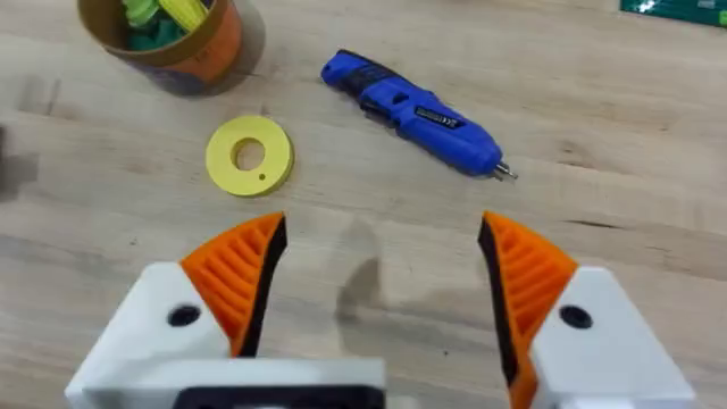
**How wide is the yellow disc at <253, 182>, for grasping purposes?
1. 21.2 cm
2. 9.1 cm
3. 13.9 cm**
2. 9.1 cm

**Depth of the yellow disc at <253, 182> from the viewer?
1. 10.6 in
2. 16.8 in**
2. 16.8 in

